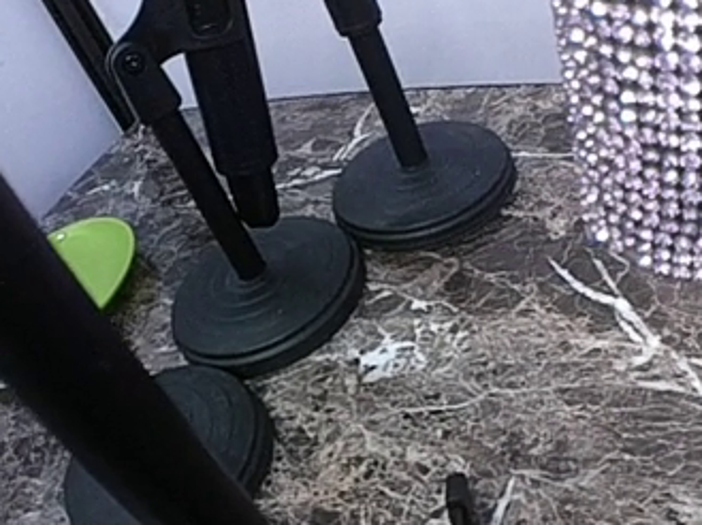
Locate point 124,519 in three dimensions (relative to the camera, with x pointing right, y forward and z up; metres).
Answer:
(-0.098, 0.294, -0.111)

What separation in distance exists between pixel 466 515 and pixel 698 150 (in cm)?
21.8

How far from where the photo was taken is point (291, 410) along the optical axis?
33.5 centimetres

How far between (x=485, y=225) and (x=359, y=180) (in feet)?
0.275

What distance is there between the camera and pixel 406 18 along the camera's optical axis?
0.527 meters

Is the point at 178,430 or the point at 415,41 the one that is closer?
the point at 178,430

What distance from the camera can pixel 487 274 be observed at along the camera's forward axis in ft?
1.176

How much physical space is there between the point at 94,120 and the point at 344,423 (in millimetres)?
526

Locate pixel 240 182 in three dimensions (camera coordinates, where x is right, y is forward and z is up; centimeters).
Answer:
(-5.4, 35.2, 3.9)

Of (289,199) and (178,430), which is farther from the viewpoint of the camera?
(289,199)

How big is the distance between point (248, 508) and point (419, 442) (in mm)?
234

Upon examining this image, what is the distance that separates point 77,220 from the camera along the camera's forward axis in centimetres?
57.7

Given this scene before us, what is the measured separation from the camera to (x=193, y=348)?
0.369 m

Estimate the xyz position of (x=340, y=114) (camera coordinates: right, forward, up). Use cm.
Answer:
(-0.7, 54.3, 11.1)

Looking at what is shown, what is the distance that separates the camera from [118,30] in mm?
682

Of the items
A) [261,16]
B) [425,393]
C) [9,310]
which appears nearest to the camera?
[9,310]

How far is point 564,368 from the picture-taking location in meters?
0.299

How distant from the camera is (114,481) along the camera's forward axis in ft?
0.197

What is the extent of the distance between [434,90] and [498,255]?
0.195 meters

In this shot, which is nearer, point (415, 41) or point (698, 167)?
point (698, 167)

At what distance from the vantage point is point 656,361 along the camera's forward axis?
284 millimetres

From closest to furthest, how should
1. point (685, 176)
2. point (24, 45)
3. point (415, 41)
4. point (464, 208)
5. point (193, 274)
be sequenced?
point (685, 176), point (464, 208), point (193, 274), point (415, 41), point (24, 45)

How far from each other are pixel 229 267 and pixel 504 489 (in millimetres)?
202
